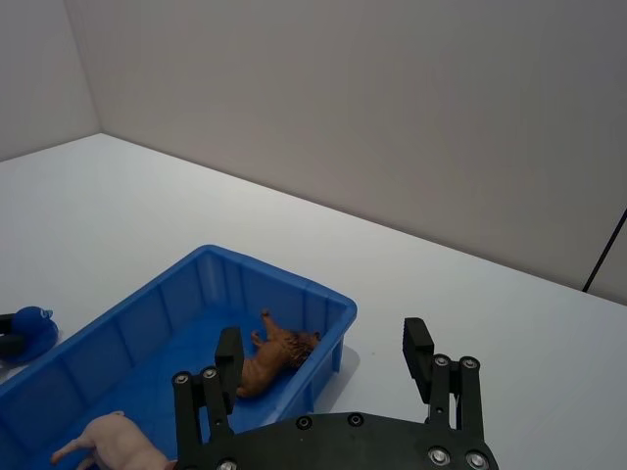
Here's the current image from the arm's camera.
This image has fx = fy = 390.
Less than 200 mm from the camera: is that where the spot at (504, 63) is? No.
Is the spot at (44, 299) more remote from the camera than the spot at (591, 61)? Yes.
Which is the closer of the two, the spot at (189, 189) or the spot at (233, 234)? The spot at (233, 234).
What distance is the spot at (416, 91) from the camera at? No need to be exact. ~454 mm.
Report the depth value at the spot at (531, 204). No need to be exact. ~438 mm.
